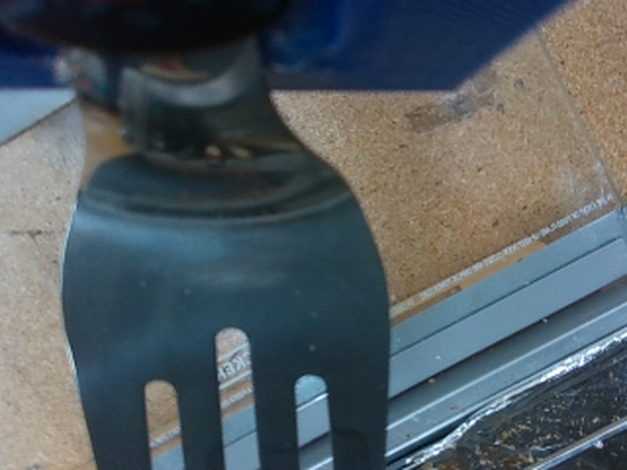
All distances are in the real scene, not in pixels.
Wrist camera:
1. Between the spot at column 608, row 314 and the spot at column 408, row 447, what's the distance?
Around 8.7 centimeters.
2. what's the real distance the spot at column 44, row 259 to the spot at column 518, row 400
Around 22.0 centimeters.
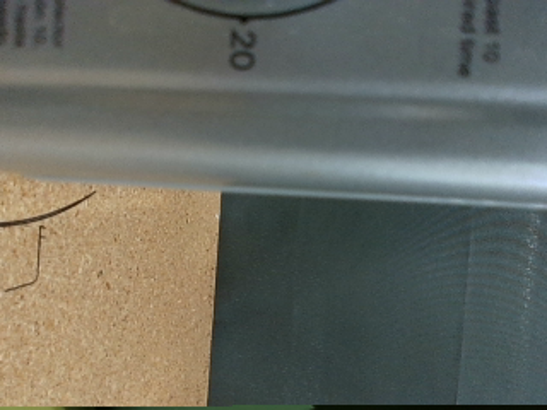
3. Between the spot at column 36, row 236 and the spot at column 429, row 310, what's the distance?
Around 28.5 centimeters.
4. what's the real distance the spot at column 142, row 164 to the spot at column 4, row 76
Around 1.9 centimeters.
